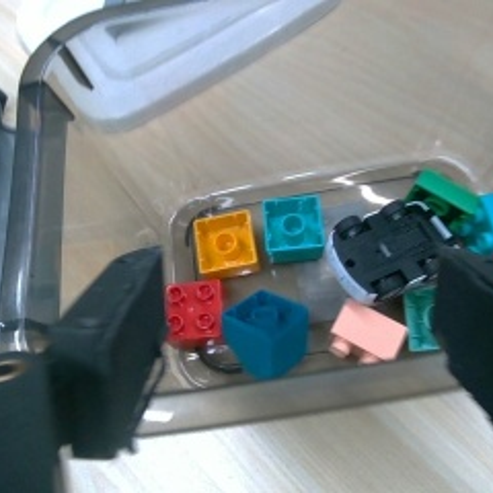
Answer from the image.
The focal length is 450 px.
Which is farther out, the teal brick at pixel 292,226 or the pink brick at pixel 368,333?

the teal brick

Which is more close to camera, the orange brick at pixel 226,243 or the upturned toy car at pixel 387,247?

the upturned toy car

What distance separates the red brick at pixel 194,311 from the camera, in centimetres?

roughly 23.9 centimetres

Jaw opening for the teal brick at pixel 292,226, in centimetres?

roughly 3.4 centimetres

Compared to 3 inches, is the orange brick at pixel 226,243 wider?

no

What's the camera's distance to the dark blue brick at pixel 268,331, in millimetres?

roughly 210 millimetres

